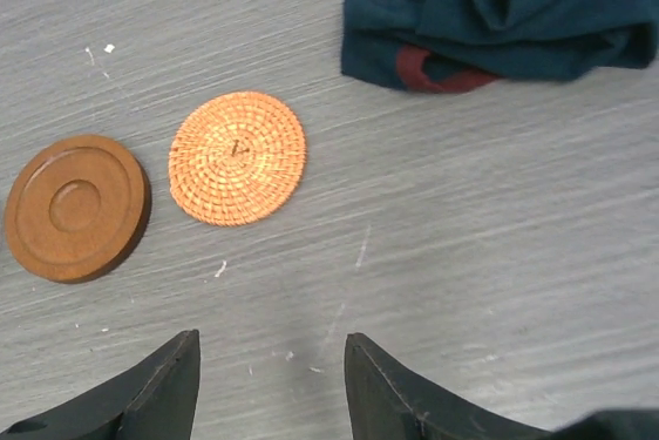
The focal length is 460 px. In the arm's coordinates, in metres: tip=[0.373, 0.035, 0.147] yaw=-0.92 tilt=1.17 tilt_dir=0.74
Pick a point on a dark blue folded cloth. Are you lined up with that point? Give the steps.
Dark blue folded cloth: at (495, 41)
Where the gripper would land if lowered straight down: (317, 378)
Error right in the picture ≈ 0.111 m
Error up in the picture ≈ 0.182 m
Picture right, in the arm's axes = (cos(yaw), sin(yaw)) = (cos(-0.92), sin(-0.92)) = (0.606, -0.796)
Picture up, in the arm's axes = (-sin(yaw), cos(yaw)) = (0.796, 0.606)
Move = error right * picture right + error up * picture up = 0.111 * (0.606, -0.796) + 0.182 * (0.796, 0.606) = (0.212, 0.022) m
New position = tip + move = (0.373, 0.035) + (0.212, 0.022) = (0.585, 0.057) m
Length of the move = sqrt(0.212^2 + 0.022^2) = 0.213 m
Lined up (within 0.02 m)? 0.213 >= 0.02, so no
